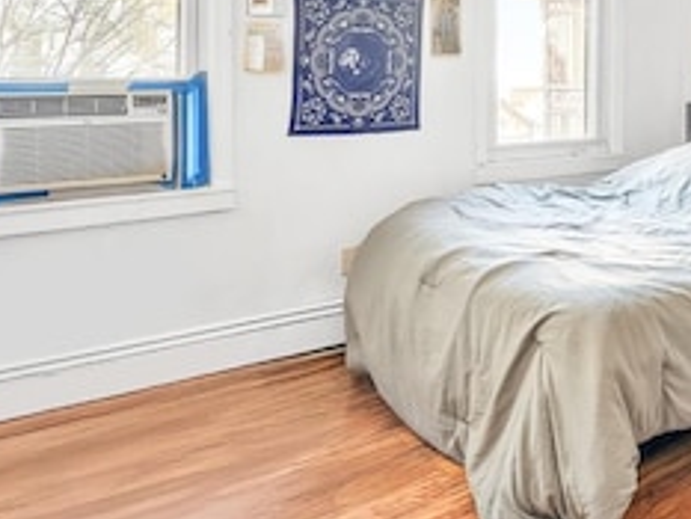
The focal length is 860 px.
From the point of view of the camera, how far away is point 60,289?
10.1ft

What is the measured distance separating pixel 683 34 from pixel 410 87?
1610mm

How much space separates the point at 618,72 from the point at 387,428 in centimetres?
216

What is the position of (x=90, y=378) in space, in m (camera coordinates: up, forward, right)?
(-0.34, 3.15, -0.75)

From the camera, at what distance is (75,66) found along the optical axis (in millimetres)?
3017

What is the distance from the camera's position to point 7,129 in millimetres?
2923

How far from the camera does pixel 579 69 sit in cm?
397

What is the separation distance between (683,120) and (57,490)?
3.09 metres

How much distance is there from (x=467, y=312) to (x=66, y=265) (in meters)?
1.37

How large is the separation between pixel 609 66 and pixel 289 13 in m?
1.63

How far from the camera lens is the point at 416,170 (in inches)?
141

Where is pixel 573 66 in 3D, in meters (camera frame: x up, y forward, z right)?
(0.91, 3.97, 1.08)

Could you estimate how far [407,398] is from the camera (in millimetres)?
2652

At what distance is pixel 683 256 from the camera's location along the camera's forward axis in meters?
2.42

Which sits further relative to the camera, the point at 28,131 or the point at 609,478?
the point at 28,131

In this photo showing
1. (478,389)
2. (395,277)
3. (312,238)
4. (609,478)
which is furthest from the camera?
(312,238)

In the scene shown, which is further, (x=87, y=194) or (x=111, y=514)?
(x=87, y=194)

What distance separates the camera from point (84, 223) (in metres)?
3.06

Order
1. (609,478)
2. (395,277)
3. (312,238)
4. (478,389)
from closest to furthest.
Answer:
1. (609,478)
2. (478,389)
3. (395,277)
4. (312,238)

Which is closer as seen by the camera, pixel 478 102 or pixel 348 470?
pixel 348 470

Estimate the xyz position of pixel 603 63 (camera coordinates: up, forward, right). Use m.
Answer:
(0.93, 3.96, 1.23)

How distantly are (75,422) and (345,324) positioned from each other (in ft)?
2.85

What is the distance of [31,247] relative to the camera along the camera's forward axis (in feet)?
9.90
